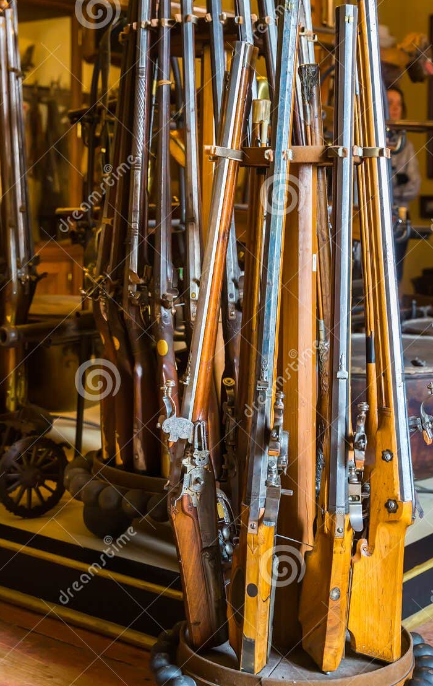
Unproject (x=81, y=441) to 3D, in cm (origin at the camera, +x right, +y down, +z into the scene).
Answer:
(-43, 31, 308)

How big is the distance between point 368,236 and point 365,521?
51cm

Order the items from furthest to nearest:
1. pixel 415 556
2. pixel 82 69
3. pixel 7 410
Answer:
pixel 82 69 > pixel 7 410 > pixel 415 556

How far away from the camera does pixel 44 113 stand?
618 centimetres

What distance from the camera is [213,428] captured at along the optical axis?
2.05 metres

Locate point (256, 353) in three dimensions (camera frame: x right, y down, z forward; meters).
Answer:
(0.07, 0.02, 1.68)

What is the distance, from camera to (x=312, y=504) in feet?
5.68

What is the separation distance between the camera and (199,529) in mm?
1711

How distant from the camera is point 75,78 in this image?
6.32 metres

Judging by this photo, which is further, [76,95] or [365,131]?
[76,95]

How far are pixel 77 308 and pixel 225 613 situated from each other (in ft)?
5.53

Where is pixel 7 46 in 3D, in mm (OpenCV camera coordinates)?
(-643, -909, 2942)

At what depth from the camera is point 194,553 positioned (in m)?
1.71

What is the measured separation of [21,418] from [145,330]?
625mm

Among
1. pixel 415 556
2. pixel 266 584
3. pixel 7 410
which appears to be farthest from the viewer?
pixel 7 410

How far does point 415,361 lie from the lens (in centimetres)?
255

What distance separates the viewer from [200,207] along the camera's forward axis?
225 centimetres

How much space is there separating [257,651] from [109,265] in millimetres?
1065

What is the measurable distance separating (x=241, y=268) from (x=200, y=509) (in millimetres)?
853

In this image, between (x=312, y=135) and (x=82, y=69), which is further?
(x=82, y=69)

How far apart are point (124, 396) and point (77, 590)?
1.55 feet

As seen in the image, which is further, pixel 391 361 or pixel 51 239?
pixel 51 239

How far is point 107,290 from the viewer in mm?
2365
